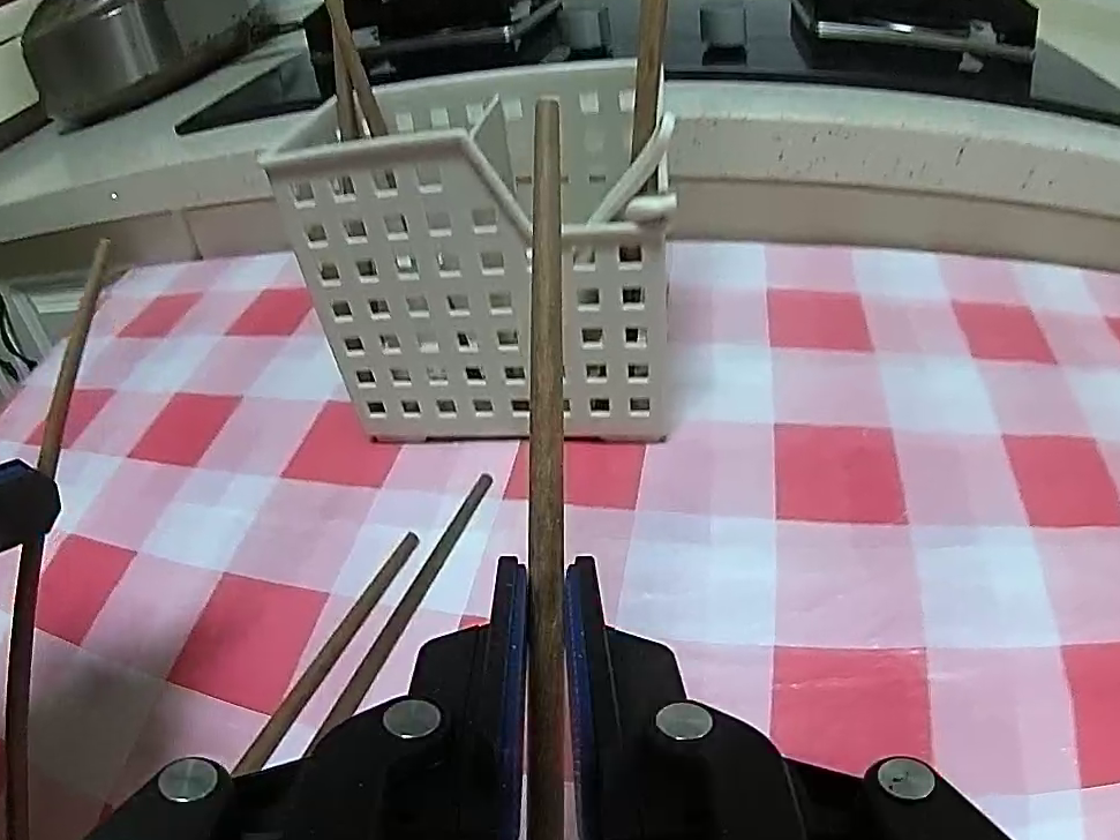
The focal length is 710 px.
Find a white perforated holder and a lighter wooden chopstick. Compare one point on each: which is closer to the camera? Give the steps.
White perforated holder: pixel (411, 226), depth ~ 25.3 cm
Lighter wooden chopstick: pixel (20, 637), depth ~ 15.5 cm
Compare the depths: 15.5 < 25.3
Closer to the camera: lighter wooden chopstick
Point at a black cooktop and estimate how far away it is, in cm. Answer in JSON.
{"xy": [1058, 85], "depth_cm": 38.7}
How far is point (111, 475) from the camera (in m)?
0.345
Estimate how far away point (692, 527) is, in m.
0.273
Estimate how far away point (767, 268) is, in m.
0.410
